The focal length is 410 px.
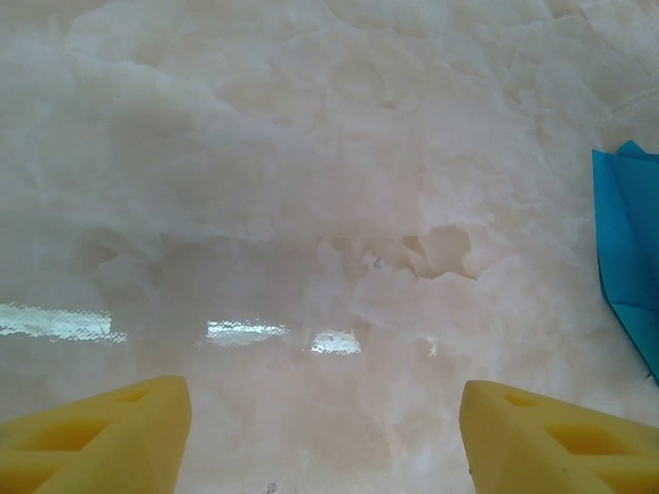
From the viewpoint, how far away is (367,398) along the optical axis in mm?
173

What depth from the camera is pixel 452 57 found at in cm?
21.6

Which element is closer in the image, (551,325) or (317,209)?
(317,209)

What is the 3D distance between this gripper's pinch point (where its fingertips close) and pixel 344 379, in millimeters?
80

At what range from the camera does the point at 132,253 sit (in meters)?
0.15

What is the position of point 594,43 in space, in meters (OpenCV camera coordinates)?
(0.179, -0.136, 0.264)

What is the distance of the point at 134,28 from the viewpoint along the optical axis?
0.526 feet

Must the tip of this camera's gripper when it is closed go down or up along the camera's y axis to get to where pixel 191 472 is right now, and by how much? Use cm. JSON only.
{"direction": "down", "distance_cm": 4.7}

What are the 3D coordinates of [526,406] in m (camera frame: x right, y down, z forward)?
(0.039, 0.029, 0.076)

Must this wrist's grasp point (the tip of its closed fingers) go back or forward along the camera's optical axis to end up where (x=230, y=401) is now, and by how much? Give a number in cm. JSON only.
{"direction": "forward", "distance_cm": 6.0}

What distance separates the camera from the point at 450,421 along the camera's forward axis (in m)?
0.19

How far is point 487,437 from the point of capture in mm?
81

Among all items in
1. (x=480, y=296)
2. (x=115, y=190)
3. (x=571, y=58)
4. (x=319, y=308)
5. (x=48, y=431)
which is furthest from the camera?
(x=571, y=58)

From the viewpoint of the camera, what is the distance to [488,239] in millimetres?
208

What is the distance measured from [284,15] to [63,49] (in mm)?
93

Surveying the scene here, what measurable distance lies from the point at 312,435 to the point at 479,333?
0.10 metres

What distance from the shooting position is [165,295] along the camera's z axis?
0.496 feet

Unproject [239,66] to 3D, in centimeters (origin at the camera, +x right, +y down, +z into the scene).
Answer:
(-3.6, -7.9, 17.3)

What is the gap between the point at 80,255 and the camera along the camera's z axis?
0.470 feet

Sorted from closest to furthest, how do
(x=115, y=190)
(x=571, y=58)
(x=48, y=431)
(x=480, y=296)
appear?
(x=48, y=431) < (x=115, y=190) < (x=480, y=296) < (x=571, y=58)

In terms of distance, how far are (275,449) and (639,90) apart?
323 millimetres

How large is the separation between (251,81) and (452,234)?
0.387ft

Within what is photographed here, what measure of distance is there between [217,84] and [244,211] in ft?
0.18

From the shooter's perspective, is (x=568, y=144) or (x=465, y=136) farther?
(x=568, y=144)

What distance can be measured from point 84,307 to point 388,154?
143 millimetres

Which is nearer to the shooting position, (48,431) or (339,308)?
(48,431)

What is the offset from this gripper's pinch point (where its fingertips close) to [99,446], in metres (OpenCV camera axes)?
(-0.035, -0.004, -0.032)
